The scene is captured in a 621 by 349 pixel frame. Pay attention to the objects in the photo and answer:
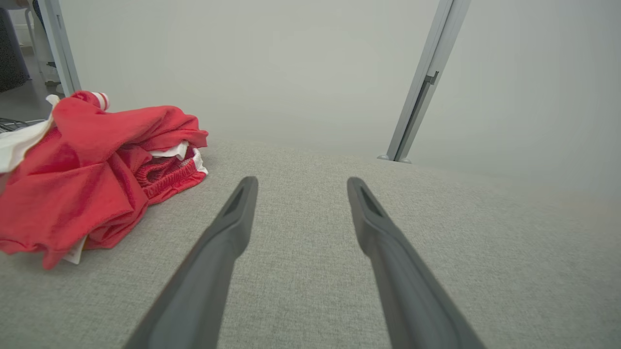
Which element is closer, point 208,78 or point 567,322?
point 567,322

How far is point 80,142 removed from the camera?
0.181 m

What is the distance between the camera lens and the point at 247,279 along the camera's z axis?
196mm

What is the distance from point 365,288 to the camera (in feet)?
0.659

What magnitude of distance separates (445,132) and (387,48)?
0.299m

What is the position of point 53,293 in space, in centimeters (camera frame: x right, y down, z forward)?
(-19.2, 9.4, 16.6)

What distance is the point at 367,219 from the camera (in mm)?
78

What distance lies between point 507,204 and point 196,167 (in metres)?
0.438

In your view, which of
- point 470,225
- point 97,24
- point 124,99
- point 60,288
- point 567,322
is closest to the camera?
point 60,288

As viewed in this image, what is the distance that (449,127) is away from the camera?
0.684 meters

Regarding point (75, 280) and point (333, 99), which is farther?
point (333, 99)

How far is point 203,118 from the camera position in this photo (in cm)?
73.2

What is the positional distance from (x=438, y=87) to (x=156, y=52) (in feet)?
2.521

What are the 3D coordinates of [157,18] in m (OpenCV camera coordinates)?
(-0.389, -0.387, 0.592)

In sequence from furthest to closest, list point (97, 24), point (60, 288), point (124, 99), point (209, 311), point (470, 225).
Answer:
point (124, 99) > point (97, 24) > point (470, 225) > point (60, 288) > point (209, 311)

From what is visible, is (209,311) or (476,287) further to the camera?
(476,287)

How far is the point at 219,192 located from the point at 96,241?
11.9 cm

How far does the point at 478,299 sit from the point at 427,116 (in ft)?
1.878

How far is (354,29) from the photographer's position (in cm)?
57.6

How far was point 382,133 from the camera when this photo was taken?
28.09 inches

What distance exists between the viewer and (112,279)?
0.596ft

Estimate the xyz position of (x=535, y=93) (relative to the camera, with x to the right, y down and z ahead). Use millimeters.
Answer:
(602, -201, 607)

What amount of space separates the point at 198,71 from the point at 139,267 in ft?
1.998
